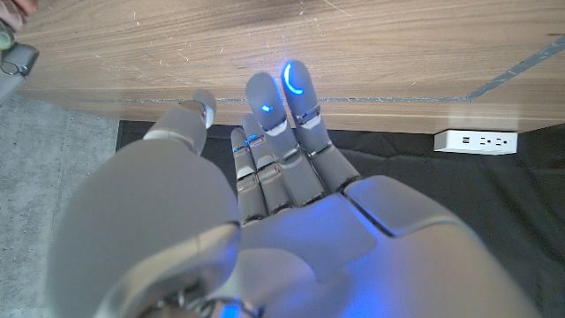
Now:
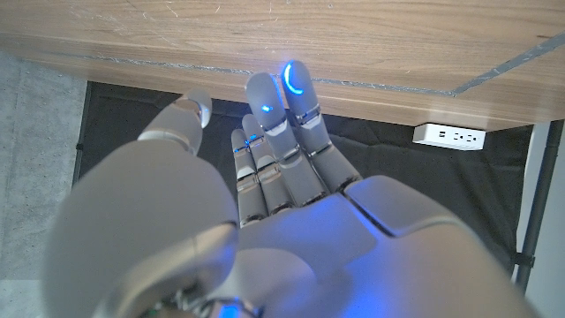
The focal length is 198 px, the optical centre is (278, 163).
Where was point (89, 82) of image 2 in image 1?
[121, 121]
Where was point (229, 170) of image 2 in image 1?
hidden
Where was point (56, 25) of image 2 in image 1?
[92, 79]
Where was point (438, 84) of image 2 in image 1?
[449, 91]
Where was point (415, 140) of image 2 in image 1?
[436, 148]
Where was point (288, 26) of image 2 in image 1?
[287, 56]
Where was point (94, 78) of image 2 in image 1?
[124, 117]
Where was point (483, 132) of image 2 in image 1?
[514, 134]
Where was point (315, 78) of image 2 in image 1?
[321, 98]
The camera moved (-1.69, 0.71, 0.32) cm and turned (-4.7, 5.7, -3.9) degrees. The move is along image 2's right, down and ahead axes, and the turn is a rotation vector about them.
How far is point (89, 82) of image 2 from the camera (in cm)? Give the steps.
Same point in image 1: (121, 121)
Lens distortion: small, but non-square pixels can throw off triangulation
Depth by eye ≈ 86.2 cm
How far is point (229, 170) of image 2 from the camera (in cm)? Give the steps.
Same point in image 1: hidden, so can't triangulate
Depth by eye ≈ 70.4 cm
